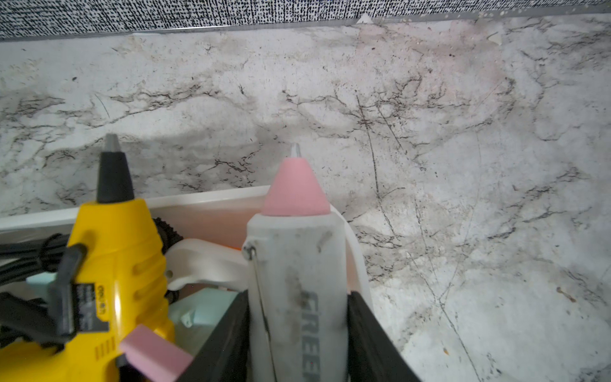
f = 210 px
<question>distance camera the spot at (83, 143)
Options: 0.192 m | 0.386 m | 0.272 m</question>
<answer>0.192 m</answer>
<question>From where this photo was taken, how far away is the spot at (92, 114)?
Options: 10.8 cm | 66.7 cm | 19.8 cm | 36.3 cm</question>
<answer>19.8 cm</answer>
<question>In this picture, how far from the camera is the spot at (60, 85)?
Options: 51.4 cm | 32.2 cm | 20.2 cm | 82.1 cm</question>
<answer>20.2 cm</answer>
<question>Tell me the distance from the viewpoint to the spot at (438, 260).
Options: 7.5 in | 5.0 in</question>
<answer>7.5 in</answer>
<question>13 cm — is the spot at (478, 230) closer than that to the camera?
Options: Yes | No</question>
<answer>No</answer>
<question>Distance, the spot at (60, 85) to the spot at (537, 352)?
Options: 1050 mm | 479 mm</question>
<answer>479 mm</answer>
